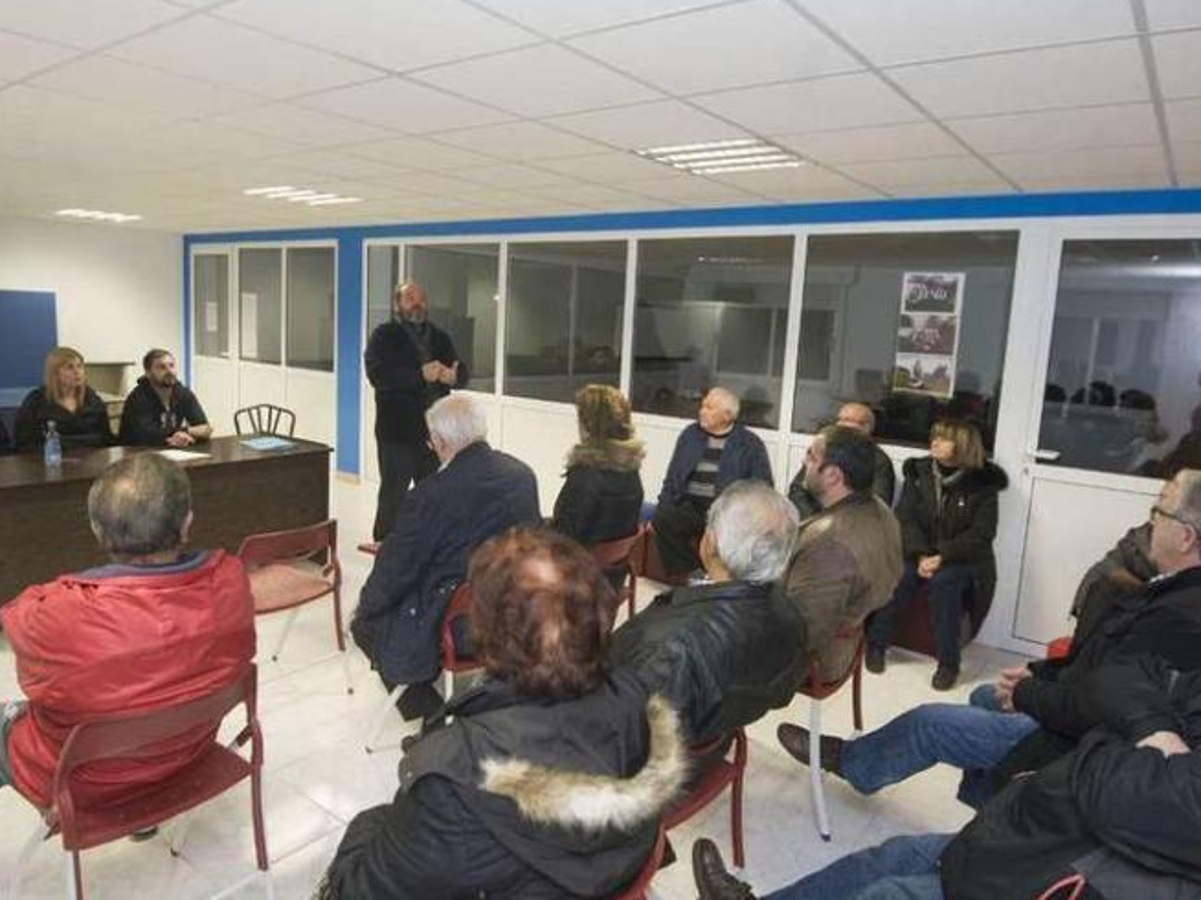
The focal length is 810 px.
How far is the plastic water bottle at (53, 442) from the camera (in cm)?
396.9
